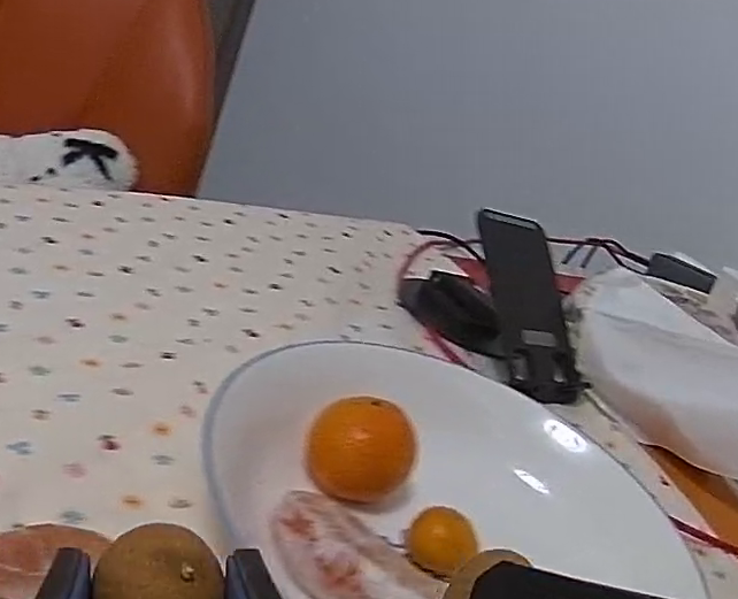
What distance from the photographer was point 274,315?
17.72 inches

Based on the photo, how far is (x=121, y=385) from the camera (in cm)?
34.2

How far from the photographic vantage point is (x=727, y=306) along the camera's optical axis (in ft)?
2.307

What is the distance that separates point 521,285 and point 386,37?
3.419 feet

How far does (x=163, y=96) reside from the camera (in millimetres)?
721

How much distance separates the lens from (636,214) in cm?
106.9

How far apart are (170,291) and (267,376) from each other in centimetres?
13.4

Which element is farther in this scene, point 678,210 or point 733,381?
point 678,210

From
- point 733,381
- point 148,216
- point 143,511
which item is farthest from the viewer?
point 148,216

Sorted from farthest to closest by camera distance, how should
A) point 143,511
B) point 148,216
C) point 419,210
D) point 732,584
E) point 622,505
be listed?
point 419,210
point 148,216
point 732,584
point 622,505
point 143,511

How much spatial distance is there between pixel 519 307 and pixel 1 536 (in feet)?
1.140

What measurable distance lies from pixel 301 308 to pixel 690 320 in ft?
0.836

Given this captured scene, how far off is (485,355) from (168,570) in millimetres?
389

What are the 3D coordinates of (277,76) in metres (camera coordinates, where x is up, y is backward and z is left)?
(0.458, -1.715, 0.174)

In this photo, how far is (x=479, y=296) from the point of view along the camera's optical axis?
54.0 centimetres

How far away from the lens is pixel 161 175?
0.716 metres

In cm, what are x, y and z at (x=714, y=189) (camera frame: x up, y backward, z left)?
(13.6, -97.7, -42.5)

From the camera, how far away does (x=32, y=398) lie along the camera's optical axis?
1.018ft

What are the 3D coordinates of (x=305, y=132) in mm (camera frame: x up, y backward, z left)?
(320, -1629, 116)

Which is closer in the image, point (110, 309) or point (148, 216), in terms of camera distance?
point (110, 309)

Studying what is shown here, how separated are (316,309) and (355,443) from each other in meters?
0.173

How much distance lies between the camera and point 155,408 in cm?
33.6

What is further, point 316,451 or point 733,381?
point 733,381
